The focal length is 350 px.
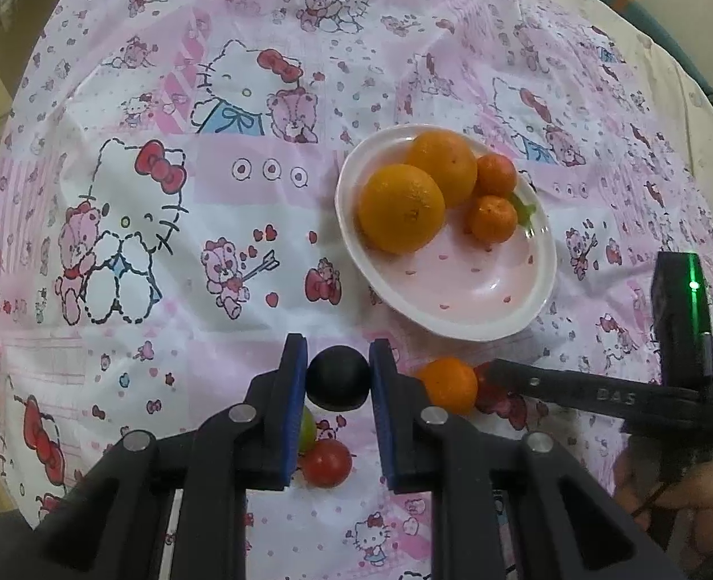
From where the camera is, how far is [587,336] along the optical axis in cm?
28.4

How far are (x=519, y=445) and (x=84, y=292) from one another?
0.231m

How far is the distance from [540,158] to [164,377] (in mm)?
405

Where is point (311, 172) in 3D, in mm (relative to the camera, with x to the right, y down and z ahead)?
(-34, -89, 255)

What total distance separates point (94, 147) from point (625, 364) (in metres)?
0.519

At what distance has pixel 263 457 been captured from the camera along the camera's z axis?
0.071m

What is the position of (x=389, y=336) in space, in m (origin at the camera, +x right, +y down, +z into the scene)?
(0.023, 0.032, 0.241)

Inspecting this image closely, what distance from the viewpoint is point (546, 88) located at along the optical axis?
1.276 feet

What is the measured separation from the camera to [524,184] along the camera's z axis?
0.298 meters

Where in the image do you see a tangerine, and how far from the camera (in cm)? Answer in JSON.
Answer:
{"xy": [448, 384], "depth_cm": 21.0}

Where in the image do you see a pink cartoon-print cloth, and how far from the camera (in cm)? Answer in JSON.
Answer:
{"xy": [162, 213], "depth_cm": 20.1}

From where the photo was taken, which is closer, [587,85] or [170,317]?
[170,317]

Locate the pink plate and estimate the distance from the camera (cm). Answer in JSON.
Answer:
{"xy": [482, 324], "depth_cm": 24.4}

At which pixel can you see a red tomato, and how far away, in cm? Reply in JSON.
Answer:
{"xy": [327, 463], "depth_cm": 18.1}

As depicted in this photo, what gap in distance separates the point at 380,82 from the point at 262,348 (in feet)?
0.855

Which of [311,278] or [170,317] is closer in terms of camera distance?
[170,317]

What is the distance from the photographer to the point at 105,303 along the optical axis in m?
0.172

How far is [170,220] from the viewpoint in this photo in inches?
7.97

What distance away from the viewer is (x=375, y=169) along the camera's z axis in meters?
0.273

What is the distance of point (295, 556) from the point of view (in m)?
0.166

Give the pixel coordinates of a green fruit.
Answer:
[306,427]

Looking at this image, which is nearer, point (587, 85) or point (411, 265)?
point (411, 265)

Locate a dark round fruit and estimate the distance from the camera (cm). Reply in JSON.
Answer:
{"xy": [337, 376], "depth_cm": 11.2}
